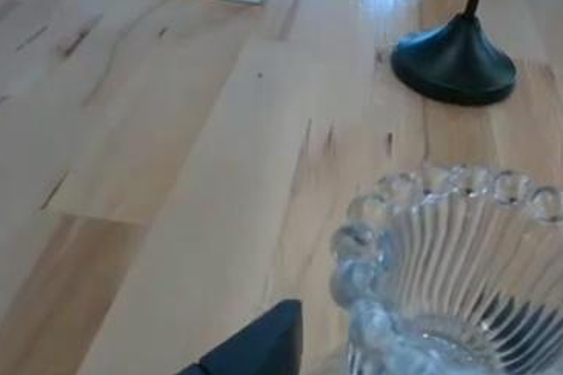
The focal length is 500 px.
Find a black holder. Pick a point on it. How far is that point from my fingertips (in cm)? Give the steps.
Where the fingertips would meet: at (398, 326), depth ≈ 11.0 cm
Black holder: at (449, 65), depth ≈ 26.2 cm
Forward = object depth - fingertip depth = 26.2 - 11.0 = 15.2 cm
Right of the fingertips ≈ 4.1 cm
Down from the fingertips ≈ -11.1 cm
Total distance = √(forward² + right² + down²) = √(15.2² + 4.1² + (-11.1)²) = 19.3 cm
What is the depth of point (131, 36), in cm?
26.9
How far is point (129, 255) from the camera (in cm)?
17.0
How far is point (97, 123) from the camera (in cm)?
21.5
